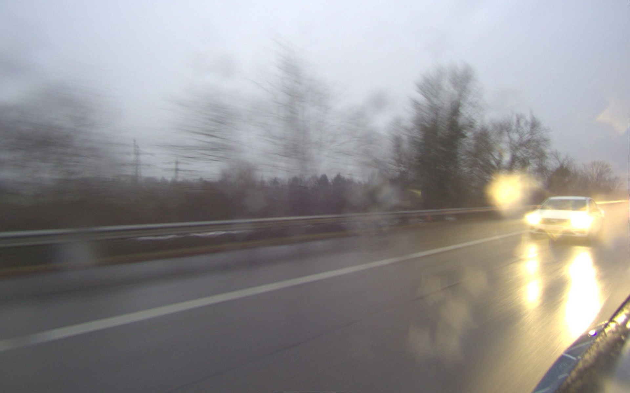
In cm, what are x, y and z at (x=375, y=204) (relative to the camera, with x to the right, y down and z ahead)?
(379, 67, 1891)

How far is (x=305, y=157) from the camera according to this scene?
1933cm

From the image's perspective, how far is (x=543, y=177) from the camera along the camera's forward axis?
141 feet

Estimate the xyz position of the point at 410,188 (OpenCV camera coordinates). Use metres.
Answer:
(7.41, -0.33, 24.18)

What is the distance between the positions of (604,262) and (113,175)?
15.6 metres

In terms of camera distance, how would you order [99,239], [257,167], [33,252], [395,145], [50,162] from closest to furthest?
[99,239] → [50,162] → [33,252] → [257,167] → [395,145]

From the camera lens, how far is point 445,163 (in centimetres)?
2380

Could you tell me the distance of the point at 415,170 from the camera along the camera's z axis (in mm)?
27703

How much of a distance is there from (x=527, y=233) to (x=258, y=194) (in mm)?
10144

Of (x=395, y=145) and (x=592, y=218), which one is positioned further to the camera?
(x=395, y=145)

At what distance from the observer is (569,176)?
53083 mm

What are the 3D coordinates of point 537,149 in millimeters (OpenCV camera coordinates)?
(27788, -5160, 39987)

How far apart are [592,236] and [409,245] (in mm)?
6380

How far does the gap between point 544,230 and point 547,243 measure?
49cm

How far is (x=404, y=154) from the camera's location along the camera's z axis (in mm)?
24875

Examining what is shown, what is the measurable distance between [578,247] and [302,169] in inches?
556

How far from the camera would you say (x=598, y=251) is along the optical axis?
28.9ft

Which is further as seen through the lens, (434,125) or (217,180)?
(434,125)

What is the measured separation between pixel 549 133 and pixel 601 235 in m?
30.8

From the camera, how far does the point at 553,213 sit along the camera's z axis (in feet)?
37.3

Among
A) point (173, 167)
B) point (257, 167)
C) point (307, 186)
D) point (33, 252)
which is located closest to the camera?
point (33, 252)

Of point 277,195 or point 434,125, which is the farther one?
point 434,125

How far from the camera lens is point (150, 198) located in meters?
14.3
